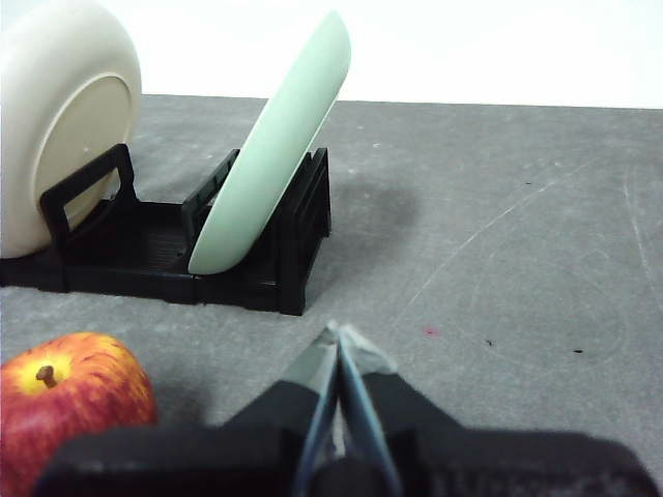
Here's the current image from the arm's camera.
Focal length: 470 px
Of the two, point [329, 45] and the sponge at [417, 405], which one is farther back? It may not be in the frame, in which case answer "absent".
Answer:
absent
I'm checking: point [294, 134] further than 540 mm from the camera?
Answer:
no
Checking: how far is the apple at [66, 408] from my camera right now? I need it in mm. It may not be in the frame, in which case answer "absent".
Answer:
~184 mm
depth check: point [490, 239] beyond point [631, 299]?
Answer:
yes
